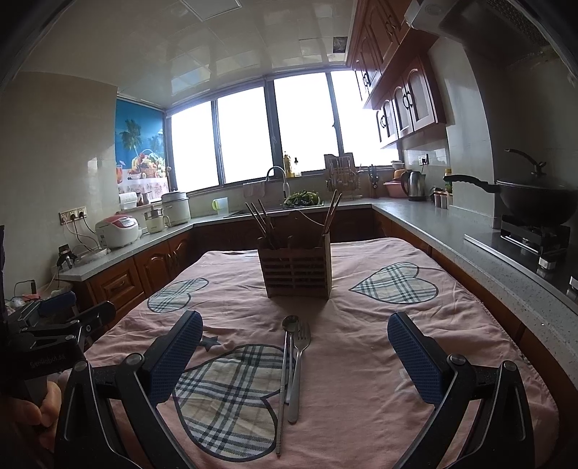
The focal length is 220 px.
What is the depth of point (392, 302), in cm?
40.1
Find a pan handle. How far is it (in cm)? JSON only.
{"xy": [456, 178], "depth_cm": 53.2}
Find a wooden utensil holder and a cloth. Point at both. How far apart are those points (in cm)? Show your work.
Wooden utensil holder: at (292, 271), depth ≈ 46.9 cm
Cloth: at (362, 409), depth ≈ 19.6 cm
Difference in the image plane ≈ 15.9 cm
Depth difference = 46.9 − 19.6 = 27.3 cm
Distance = √(difference in the image plane² + depth difference²) = √(15.9² + 27.3²) = 31.6 cm
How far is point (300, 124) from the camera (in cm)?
210.4
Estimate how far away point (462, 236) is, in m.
0.553
